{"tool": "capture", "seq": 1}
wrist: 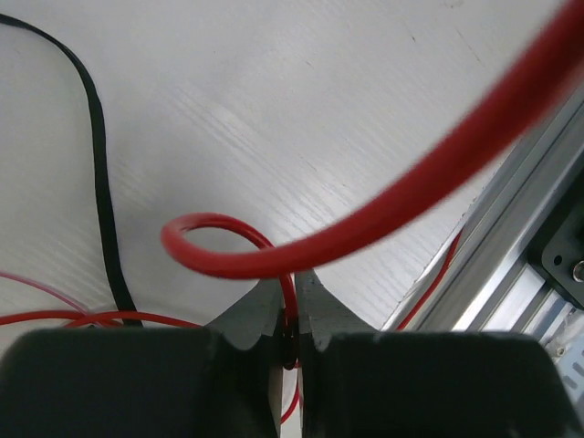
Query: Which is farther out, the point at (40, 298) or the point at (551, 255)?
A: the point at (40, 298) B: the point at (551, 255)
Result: B
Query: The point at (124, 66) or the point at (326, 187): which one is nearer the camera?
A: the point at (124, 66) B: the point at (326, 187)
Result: A
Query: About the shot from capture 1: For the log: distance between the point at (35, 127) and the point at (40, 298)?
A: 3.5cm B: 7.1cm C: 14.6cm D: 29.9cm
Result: B
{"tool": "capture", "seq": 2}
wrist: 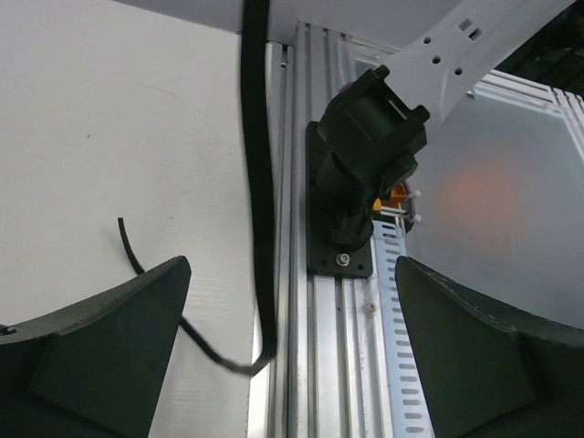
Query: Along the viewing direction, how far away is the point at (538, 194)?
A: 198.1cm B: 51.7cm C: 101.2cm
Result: B
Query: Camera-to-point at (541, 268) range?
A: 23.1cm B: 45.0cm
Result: B
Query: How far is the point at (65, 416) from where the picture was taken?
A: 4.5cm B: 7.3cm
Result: B
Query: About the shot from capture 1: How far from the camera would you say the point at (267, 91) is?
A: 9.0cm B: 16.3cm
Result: B
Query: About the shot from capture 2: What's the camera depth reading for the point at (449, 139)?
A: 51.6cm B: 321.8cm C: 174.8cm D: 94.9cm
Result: A
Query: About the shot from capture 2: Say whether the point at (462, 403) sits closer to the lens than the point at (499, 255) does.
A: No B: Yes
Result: B
